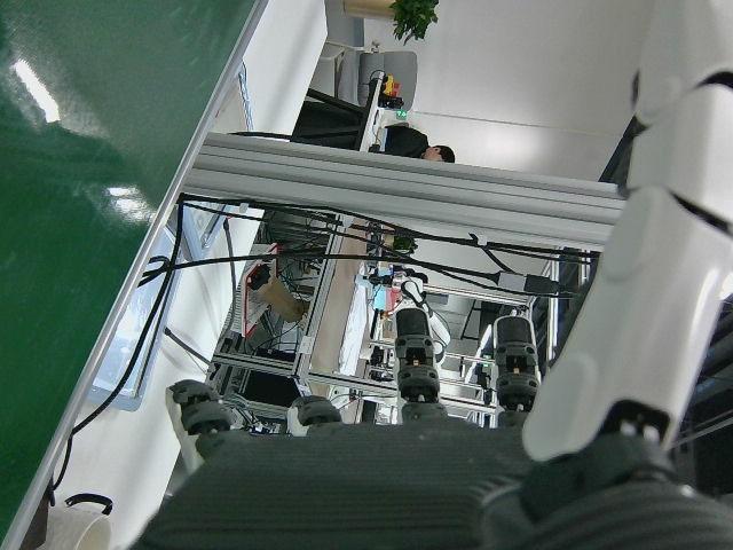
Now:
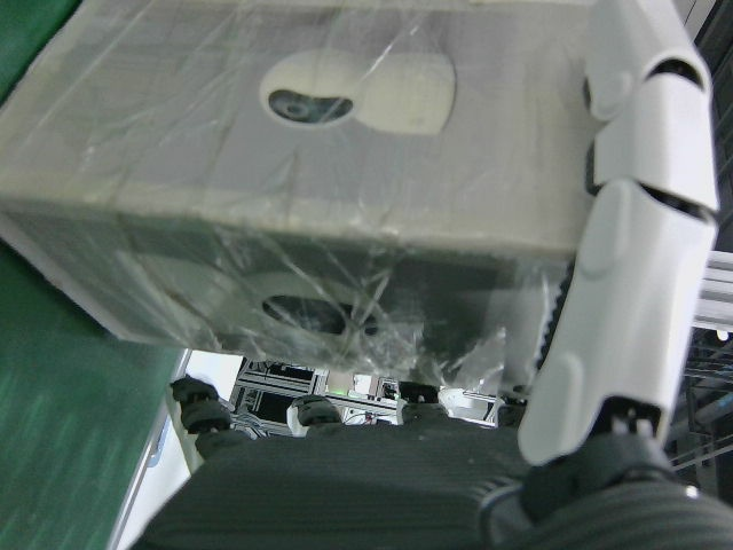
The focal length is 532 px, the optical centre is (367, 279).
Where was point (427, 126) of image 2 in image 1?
out of view
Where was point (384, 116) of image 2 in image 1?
out of view
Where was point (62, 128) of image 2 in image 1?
out of view
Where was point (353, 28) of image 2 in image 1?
out of view
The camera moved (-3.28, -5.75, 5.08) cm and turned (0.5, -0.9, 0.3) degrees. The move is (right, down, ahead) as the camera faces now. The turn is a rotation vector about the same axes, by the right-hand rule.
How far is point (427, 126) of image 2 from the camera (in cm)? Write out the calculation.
Same point in image 1: out of view, so can't triangulate
Depth ≈ 10.6 cm
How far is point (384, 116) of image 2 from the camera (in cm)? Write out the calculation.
Same point in image 1: out of view, so can't triangulate
Depth ≈ 10.8 cm
